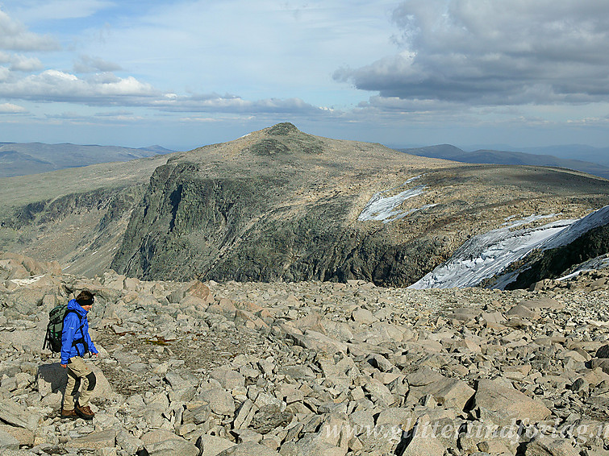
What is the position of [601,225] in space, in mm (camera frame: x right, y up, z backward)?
(11107, 77, -16906)

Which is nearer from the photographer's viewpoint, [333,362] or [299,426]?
[299,426]

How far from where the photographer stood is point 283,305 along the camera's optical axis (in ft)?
47.7

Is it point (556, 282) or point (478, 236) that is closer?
point (556, 282)

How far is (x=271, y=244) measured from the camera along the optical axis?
1576 inches

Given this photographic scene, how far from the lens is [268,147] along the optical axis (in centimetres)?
6705

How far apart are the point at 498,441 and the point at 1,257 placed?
57.4 feet

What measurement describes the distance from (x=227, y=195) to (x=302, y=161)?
14.2 meters

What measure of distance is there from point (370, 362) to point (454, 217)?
21.1 meters

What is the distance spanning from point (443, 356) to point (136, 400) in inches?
229

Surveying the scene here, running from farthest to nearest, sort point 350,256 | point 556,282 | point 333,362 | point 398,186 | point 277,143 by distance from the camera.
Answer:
1. point 277,143
2. point 398,186
3. point 350,256
4. point 556,282
5. point 333,362

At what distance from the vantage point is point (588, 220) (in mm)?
18204

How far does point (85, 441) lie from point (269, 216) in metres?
39.3

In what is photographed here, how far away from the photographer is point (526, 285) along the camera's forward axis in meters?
16.9

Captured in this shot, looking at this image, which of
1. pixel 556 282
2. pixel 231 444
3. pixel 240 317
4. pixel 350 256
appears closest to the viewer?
pixel 231 444

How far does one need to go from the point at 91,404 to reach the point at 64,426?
1.88 feet

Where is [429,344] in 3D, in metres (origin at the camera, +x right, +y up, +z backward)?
(2.88, -2.69, -10.41)

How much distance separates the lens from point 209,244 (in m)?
50.9

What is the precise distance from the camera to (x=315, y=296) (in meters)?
16.1

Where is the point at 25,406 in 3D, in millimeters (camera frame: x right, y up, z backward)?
(-4019, -2572, -6481)

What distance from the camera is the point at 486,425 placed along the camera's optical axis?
6.28m

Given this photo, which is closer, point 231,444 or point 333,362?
point 231,444

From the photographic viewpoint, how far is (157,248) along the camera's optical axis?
55.0 m
